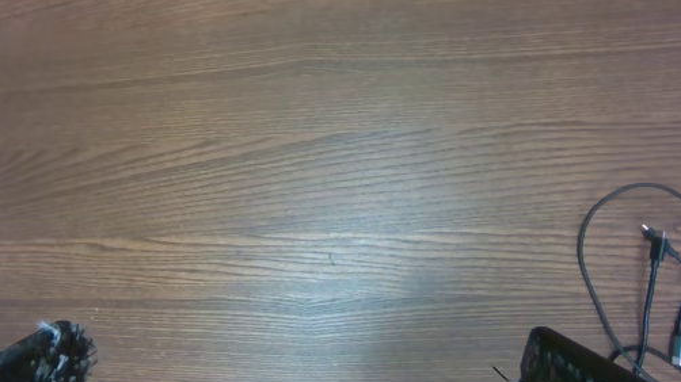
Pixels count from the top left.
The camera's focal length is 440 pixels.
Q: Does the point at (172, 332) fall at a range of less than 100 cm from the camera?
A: Yes.
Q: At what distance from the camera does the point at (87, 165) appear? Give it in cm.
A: 54 cm.
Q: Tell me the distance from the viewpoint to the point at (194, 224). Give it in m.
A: 0.52 m.
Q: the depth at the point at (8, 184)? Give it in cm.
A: 54 cm.
